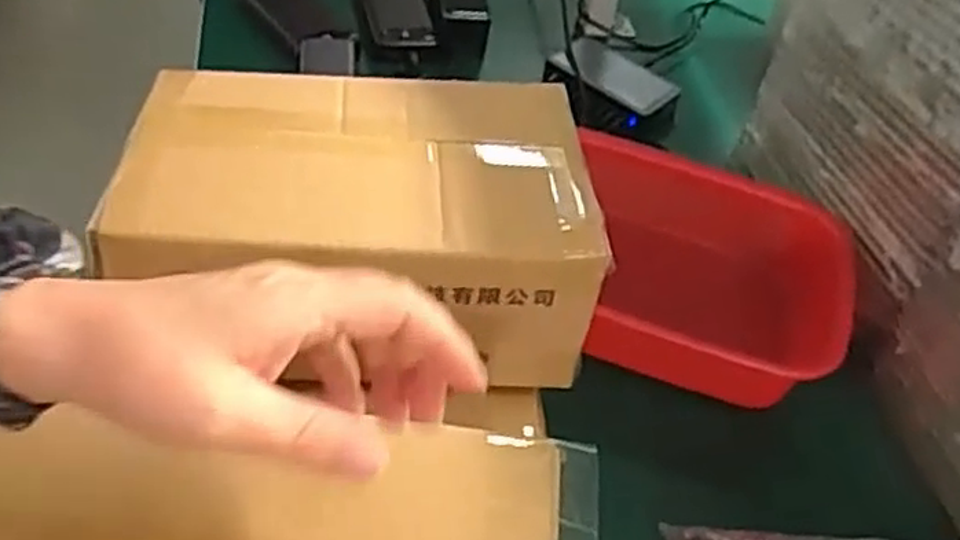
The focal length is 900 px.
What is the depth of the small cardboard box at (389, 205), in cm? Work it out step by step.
Edges: (132, 127), (610, 263)
True span ≈ 29.9 cm
Apparent span = √((610 − 132)² + (263 − 127)²) = 497 px
Distance = focal length × true span ÷ apparent span = 900 × 29.9 ÷ 497 = 54.1 cm
